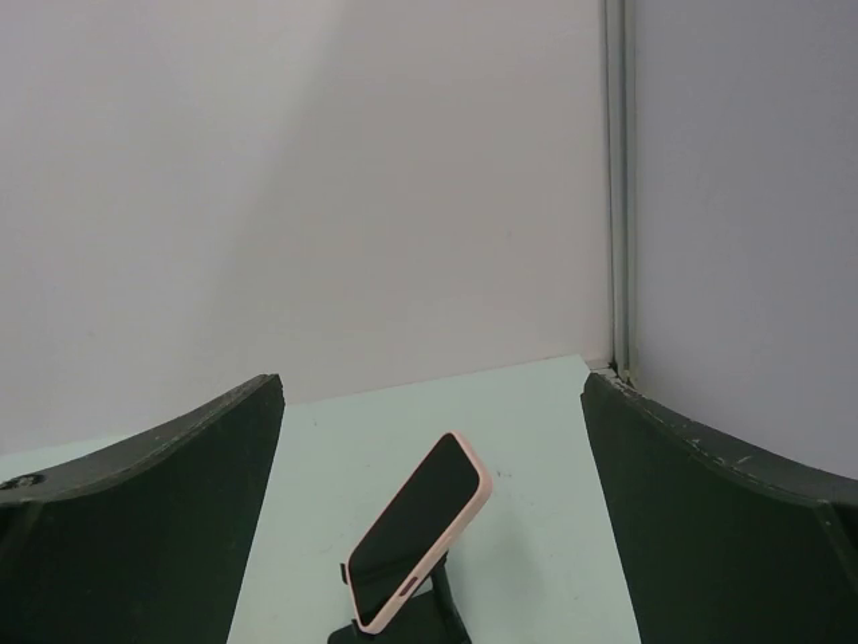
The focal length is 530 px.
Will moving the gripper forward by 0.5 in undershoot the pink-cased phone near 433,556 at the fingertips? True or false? true
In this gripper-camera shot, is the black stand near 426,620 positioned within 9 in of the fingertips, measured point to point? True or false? false
